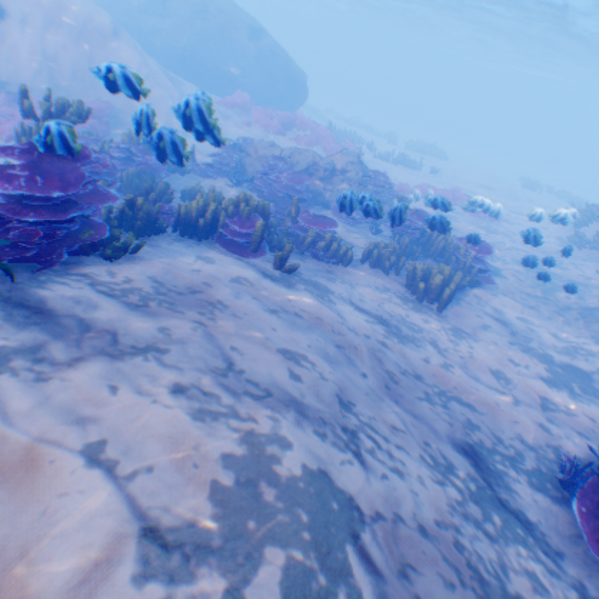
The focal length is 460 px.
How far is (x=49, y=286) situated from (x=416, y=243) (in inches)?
385

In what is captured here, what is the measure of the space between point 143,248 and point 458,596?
5771 mm

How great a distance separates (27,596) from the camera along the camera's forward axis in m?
2.20

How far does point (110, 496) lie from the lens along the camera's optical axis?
267cm

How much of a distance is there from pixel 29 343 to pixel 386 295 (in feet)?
23.3

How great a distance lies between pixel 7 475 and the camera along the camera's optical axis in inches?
104

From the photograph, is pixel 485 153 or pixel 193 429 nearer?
pixel 193 429

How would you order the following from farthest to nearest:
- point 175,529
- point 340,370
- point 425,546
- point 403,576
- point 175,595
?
point 340,370
point 425,546
point 403,576
point 175,529
point 175,595

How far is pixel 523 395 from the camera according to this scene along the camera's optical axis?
7571 mm

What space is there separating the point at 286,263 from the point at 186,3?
2488 centimetres

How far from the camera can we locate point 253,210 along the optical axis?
8.89m

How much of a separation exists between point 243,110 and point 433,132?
2419 inches

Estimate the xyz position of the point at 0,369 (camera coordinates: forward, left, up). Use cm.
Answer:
(338, 198, -44)

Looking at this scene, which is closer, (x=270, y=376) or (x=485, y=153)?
(x=270, y=376)

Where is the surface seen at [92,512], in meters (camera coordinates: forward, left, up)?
(2.57, 1.02, -1.04)

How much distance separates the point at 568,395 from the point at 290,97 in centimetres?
2432

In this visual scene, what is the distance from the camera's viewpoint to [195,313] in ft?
16.7

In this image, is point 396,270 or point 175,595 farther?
point 396,270

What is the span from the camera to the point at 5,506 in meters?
2.49

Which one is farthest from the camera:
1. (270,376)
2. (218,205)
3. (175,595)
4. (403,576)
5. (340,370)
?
(218,205)

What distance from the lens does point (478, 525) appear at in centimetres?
449

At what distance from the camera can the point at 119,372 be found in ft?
11.8

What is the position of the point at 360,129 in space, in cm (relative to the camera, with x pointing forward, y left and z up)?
(4073, -582, 1600)
